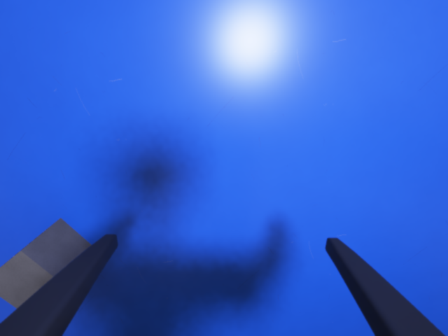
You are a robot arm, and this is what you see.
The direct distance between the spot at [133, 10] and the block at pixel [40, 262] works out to 19.5 centimetres.
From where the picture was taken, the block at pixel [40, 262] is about 18.1 centimetres away.
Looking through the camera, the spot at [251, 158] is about 20.5 centimetres away.
